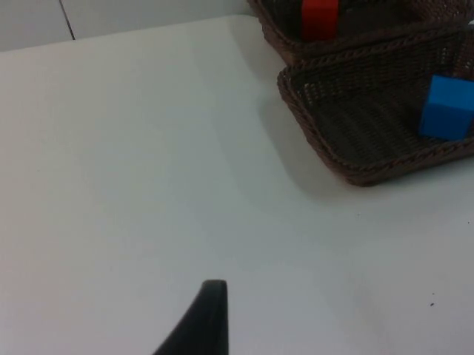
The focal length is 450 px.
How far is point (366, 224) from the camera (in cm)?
47.8
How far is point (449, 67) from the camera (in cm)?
60.9
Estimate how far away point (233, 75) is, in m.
0.65
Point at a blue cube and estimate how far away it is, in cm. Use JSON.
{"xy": [448, 111], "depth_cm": 50.2}
